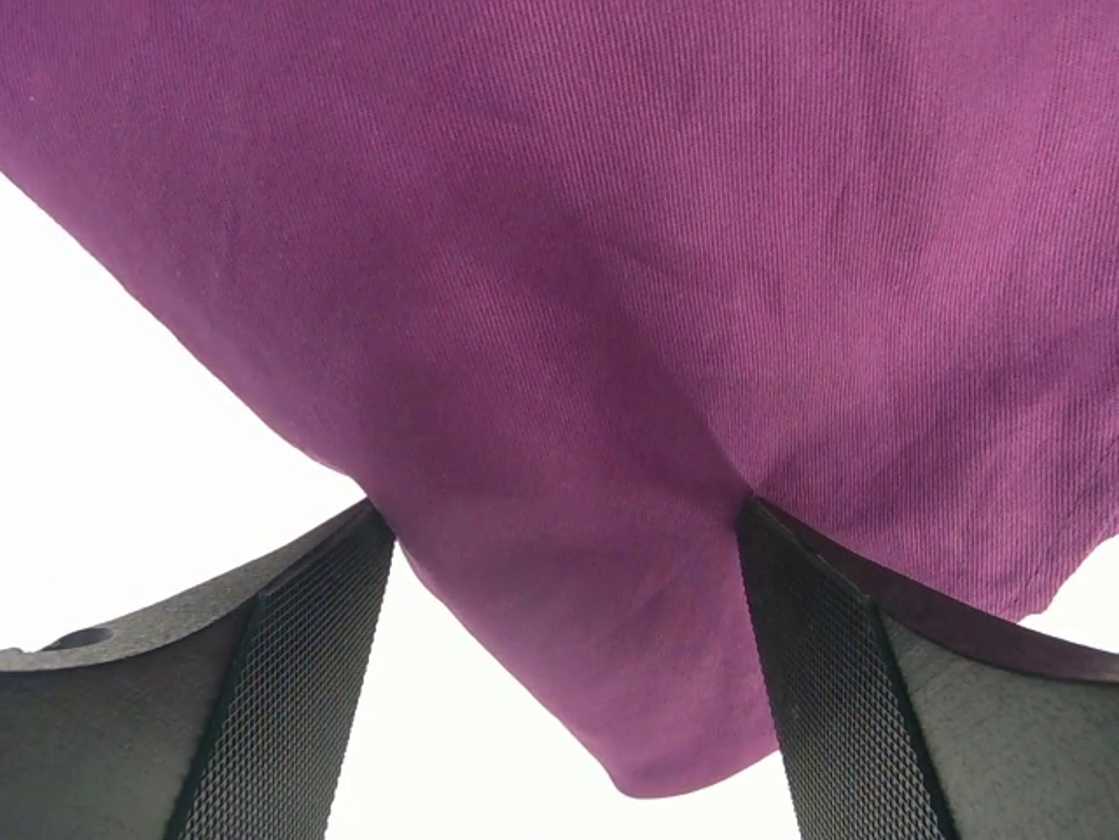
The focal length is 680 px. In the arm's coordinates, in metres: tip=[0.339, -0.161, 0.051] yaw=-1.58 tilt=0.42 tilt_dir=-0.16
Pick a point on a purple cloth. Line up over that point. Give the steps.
Purple cloth: pixel (584, 272)
Where the gripper would land: (566, 518)
Error right in the picture ~ 0.003 m
Error up in the picture ~ 0.055 m
Picture right, in the arm's axes = (cos(yaw), sin(yaw)) = (cos(-1.58), sin(-1.58)) = (-0.009, -1.000)
Picture up, in the arm's axes = (-sin(yaw), cos(yaw)) = (1.000, -0.009)
Move = error right * picture right + error up * picture up = 0.003 * (-0.009, -1.000) + 0.055 * (1.000, -0.009) = (0.055, -0.003) m
Goal = tip + move = (0.339, -0.161) + (0.055, -0.003) = (0.394, -0.164) m
Length of the move = sqrt(0.055**2 + (-0.003)**2) = 0.055 m
Already lined up (within 0.02 m)? 0.055 >= 0.02, so no
